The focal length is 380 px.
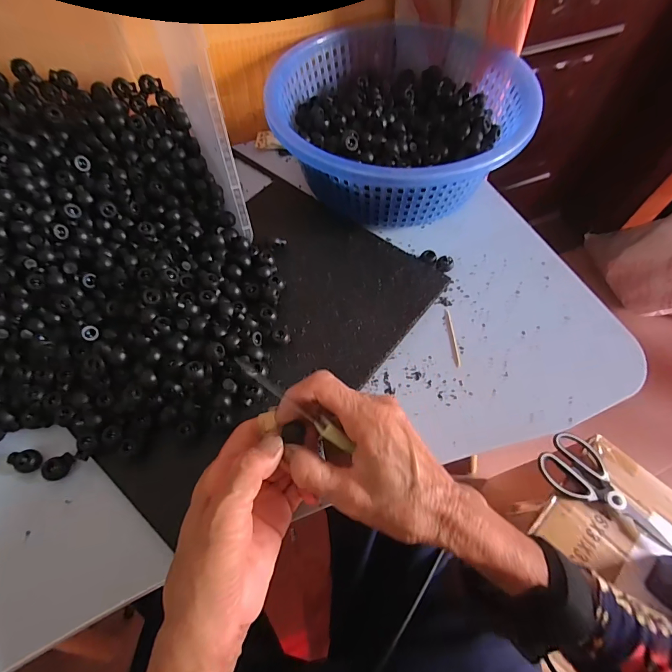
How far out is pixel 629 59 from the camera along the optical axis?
946mm

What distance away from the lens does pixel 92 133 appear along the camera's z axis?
0.382 meters

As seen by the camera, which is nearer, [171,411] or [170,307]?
[171,411]

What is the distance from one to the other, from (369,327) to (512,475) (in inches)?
24.77

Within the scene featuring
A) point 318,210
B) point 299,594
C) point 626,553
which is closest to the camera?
point 318,210

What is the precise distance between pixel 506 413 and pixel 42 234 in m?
0.448

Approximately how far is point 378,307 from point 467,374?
0.105 metres

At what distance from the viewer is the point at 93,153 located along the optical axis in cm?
38.4

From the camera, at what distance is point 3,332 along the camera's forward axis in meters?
0.336

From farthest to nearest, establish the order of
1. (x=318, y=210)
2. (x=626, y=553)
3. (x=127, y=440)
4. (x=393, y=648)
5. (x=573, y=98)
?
(x=573, y=98), (x=626, y=553), (x=318, y=210), (x=393, y=648), (x=127, y=440)

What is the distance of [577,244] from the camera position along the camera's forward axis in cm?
136.5

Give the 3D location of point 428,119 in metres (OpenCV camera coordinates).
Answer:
(0.103, -0.243, 0.423)

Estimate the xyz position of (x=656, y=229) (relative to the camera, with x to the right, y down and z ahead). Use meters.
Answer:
(1.001, -0.332, 1.182)

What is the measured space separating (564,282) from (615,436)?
1.330m

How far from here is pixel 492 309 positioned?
1.253ft

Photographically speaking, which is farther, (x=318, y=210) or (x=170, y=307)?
(x=318, y=210)

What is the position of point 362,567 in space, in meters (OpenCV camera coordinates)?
(0.029, 0.251, 0.412)

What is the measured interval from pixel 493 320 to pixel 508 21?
321 mm

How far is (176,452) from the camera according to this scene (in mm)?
300

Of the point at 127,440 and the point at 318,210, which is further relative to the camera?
the point at 318,210

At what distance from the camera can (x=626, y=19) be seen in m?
0.858

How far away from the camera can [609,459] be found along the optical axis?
0.553m

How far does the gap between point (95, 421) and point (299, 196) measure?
1.047 feet
